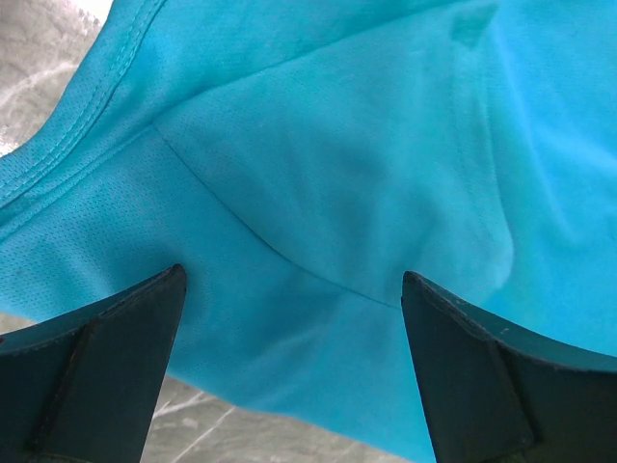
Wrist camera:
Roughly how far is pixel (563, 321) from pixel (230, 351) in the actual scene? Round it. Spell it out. Twenty-two centimetres.
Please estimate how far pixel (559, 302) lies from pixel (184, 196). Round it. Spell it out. Twenty-four centimetres.
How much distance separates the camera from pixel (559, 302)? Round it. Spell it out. Twenty-four centimetres.
